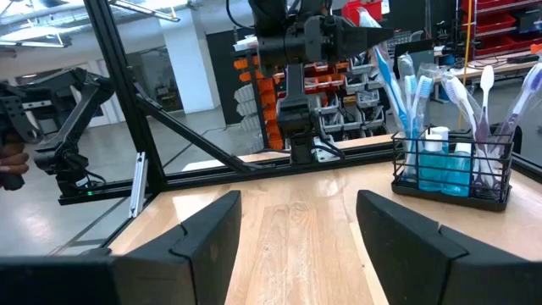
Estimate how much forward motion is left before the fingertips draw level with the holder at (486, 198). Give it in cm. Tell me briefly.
Still 23.9 centimeters.
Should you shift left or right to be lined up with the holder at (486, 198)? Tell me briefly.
Right!
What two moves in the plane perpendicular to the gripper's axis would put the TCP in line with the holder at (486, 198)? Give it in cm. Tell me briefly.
The gripper should go 29.2 centimeters right and 13.8 centimeters down.
